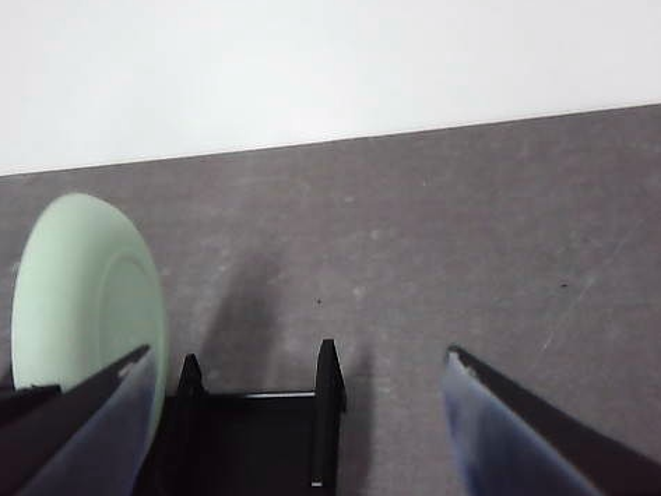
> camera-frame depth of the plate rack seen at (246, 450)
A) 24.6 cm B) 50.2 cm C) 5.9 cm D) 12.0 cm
B
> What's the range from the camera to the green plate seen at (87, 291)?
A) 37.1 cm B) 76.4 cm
A
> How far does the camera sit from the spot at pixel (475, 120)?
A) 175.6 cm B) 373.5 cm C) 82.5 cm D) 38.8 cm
C
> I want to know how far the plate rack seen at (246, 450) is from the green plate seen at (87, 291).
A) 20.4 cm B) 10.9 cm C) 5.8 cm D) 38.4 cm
A
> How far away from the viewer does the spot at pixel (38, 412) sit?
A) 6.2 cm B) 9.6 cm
B
